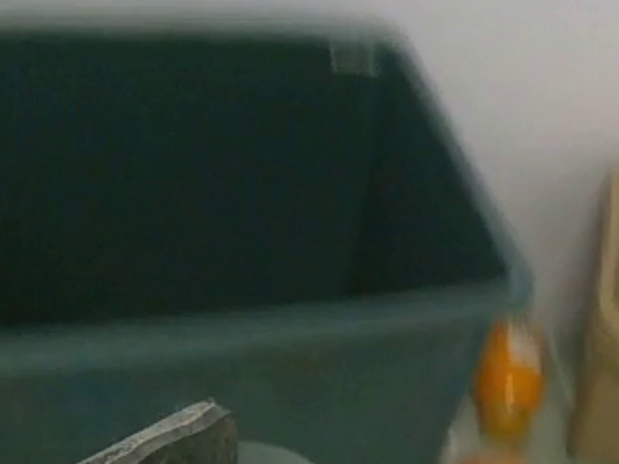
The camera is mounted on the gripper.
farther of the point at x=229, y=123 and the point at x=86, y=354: The point at x=229, y=123
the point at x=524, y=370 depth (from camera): 0.753 m
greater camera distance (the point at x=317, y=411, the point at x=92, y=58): The point at x=92, y=58
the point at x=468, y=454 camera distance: 0.739 m
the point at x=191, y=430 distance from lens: 0.135 m
